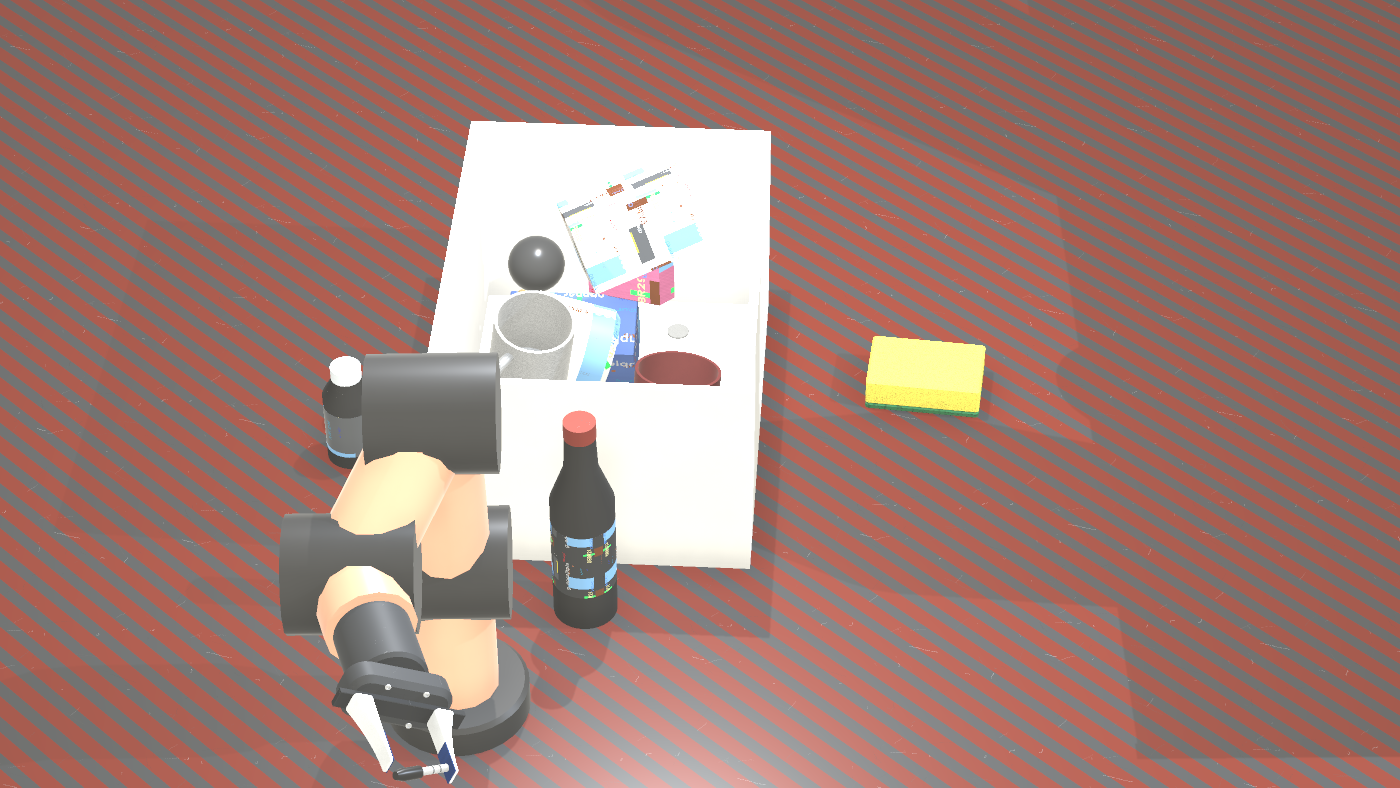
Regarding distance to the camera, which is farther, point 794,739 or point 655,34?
point 655,34

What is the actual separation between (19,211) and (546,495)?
2.643 feet

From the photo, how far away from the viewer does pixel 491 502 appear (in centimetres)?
310.1

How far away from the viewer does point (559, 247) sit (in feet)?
10.830

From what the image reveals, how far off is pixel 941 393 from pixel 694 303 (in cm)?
30.1

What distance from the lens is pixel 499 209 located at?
3369 millimetres

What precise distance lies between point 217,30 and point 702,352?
80.5cm

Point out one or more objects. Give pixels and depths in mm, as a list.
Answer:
- sponge (925,376): 3295 mm
- plug (418,772): 2517 mm

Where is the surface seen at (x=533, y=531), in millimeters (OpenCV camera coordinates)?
(-157, 130, 3122)

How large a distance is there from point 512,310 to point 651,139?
0.915 feet

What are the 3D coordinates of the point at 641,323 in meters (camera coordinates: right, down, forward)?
(-0.060, -0.073, 3.408)

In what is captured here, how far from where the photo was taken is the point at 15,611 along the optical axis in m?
3.097

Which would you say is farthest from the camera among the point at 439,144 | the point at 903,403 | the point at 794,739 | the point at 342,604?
the point at 439,144

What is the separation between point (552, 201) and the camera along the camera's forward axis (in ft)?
11.017

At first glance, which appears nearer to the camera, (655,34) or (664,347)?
(664,347)

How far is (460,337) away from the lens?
3210 millimetres

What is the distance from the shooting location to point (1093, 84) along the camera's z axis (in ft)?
12.233

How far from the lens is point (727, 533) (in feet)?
10.200
